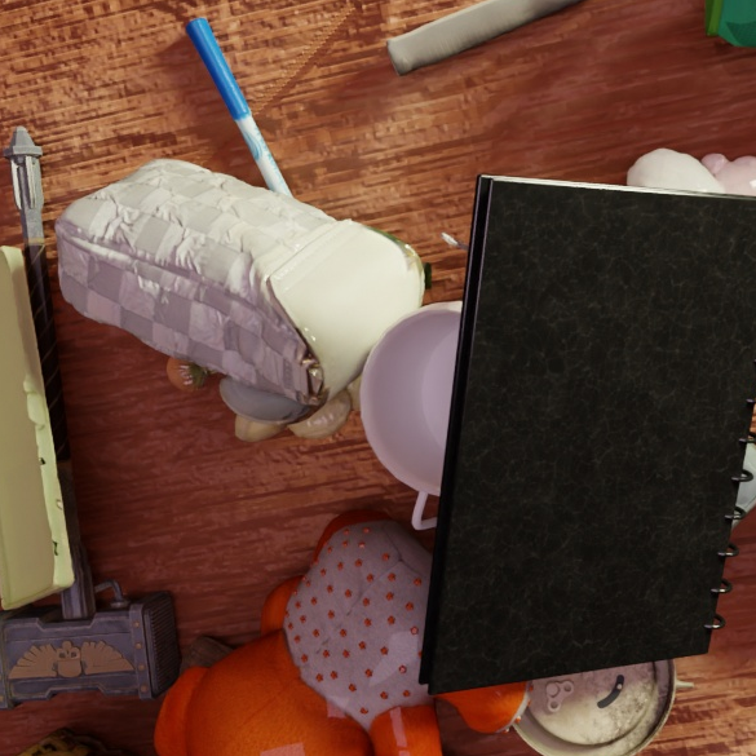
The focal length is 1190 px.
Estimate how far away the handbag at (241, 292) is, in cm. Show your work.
Edges: (70, 204), (369, 354)
True size: about 17.3 cm
Apparent size = sqrt((369 - 70)^2 + (354 - 204)^2) = 335 px
Distance from the camera = focal length * true size / apparent size = 1190 * 17.3 / 335 = 61.5 cm
